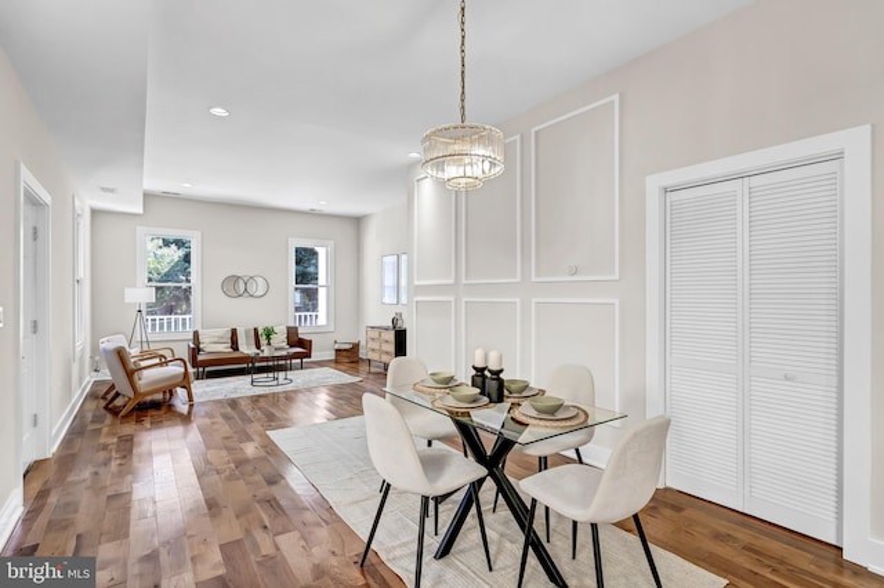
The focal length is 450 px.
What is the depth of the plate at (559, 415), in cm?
209.1
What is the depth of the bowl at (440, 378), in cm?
263.3
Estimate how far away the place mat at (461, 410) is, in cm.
217.0
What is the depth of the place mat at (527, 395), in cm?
238.3
